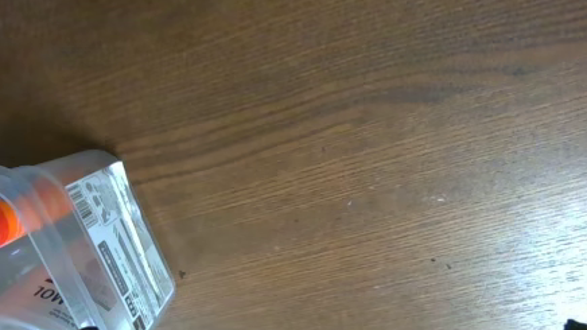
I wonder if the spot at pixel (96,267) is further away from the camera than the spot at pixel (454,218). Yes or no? no
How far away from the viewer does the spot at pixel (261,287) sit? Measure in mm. The spot at pixel (261,287) sits about 293 millimeters away.
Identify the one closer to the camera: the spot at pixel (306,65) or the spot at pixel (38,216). The spot at pixel (38,216) is closer.
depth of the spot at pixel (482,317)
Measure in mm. Around 281 millimeters.
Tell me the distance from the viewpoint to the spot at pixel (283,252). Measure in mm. 285 millimeters, roughly.
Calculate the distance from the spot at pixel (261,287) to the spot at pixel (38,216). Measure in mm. Close to 149 millimeters.
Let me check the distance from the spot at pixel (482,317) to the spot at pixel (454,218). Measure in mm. Roughly 75 millimeters in a straight line.
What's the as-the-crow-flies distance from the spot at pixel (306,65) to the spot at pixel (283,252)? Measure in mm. They're about 119 millimeters apart.
